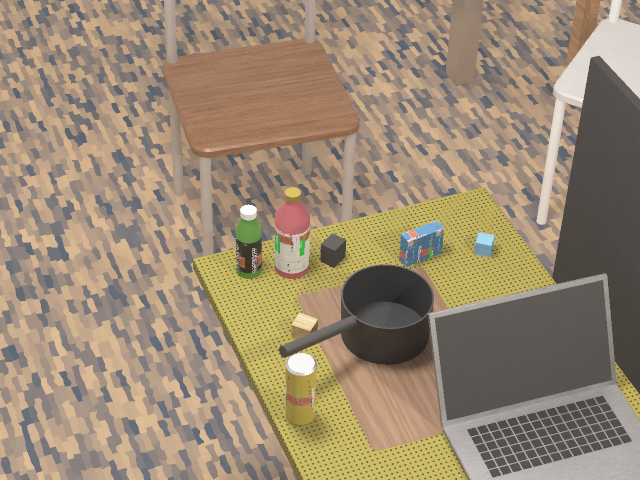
Input: How far from the camera would you say the block near [303, 326] is, in m? Tell me briefly.
Output: Somewhere near 2.73 metres.
Input: How far from the camera would you say the point at [350, 167] is, in m? Tell me briefly.
Output: Somewhere near 3.85 metres.
Input: How far from the camera would you say the box near [421, 243] is, in m? Tell me briefly.
Output: Somewhere near 2.89 metres.
Input: How far from the camera would you say the pot near [380, 308] is, in m? Tell me briefly.
Output: Somewhere near 2.81 metres.
Input: How far from the camera would you say the point at [215, 332] is, in m? Tell me briefly.
Output: Somewhere near 3.85 metres.
Input: How far from the camera would you say the laptop near [535, 386] is, in m? Tell me briefly.
Output: Somewhere near 2.62 metres.
